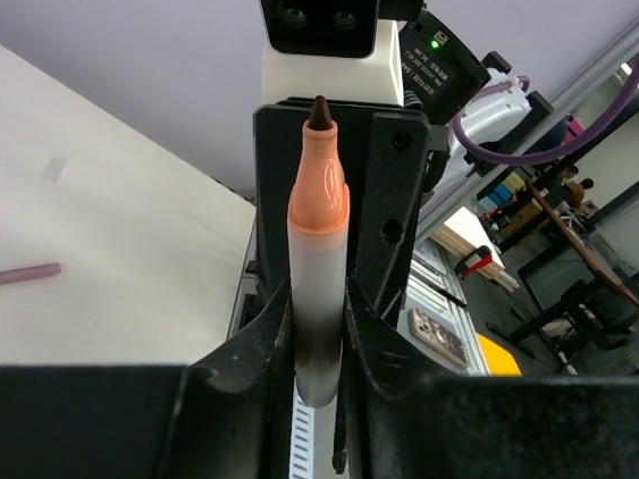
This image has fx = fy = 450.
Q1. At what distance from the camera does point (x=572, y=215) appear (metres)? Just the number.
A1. 3.669

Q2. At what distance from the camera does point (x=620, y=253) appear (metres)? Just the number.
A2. 4.130

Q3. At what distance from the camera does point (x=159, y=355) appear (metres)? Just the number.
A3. 0.459

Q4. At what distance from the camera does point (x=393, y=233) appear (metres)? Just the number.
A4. 0.167

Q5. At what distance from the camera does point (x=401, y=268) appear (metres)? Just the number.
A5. 0.192

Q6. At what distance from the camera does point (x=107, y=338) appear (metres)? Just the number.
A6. 0.434

